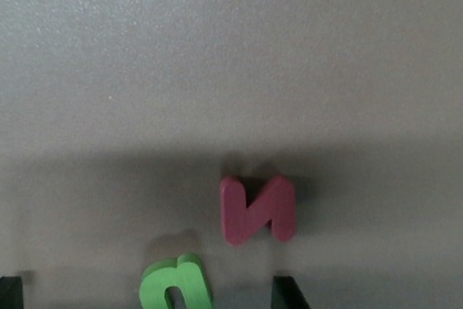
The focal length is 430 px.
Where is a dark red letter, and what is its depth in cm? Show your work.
Location: (258, 208)
Edge pixels: (220, 211), (296, 209)
Span in the image = sqrt((296 - 220)^2 + (211 - 209)^2) = 76 px
Real span: about 2.6 cm
Distance from the camera = focal length * real span / span in the image = 430 * 2.6 / 76 = 14.7 cm
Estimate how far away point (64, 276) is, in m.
0.155
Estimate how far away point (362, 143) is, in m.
0.150
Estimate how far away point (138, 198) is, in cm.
15.2
